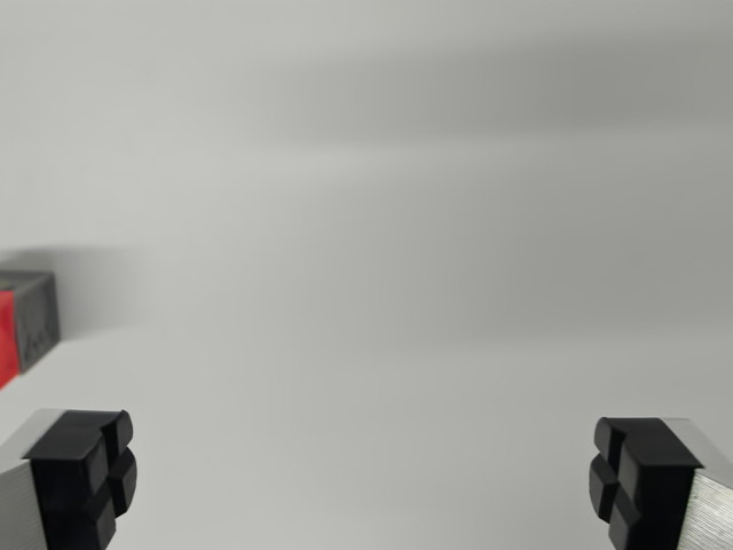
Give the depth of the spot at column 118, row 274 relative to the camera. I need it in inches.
approximately 15.9 inches
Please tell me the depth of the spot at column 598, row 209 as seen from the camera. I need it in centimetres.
approximately 40.4 centimetres
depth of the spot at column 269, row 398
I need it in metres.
approximately 0.434 metres
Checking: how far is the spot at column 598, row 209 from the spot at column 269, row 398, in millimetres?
approximately 273 millimetres
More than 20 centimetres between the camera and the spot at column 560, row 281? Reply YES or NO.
YES
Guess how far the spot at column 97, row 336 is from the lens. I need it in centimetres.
approximately 41.6 centimetres
